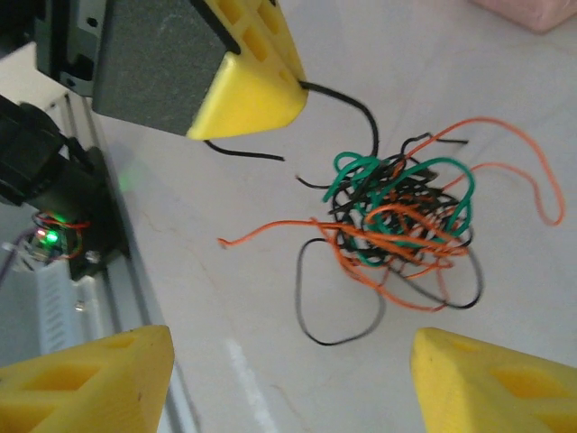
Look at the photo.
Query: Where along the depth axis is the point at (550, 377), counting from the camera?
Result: 0.066 meters.
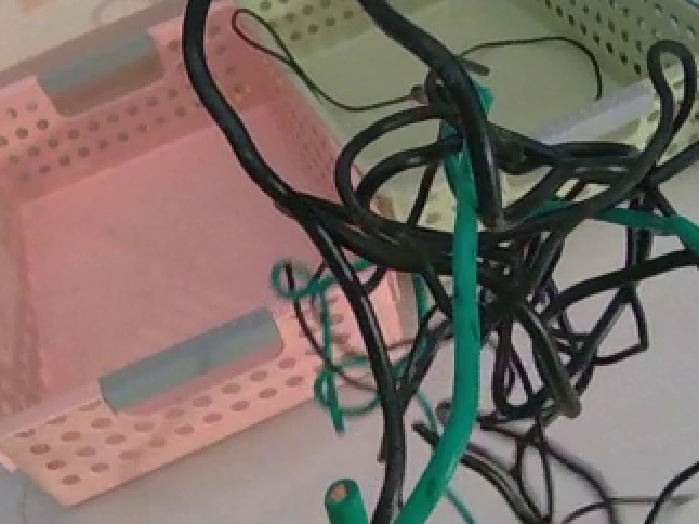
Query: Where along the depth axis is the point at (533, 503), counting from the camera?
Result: 0.370 meters.
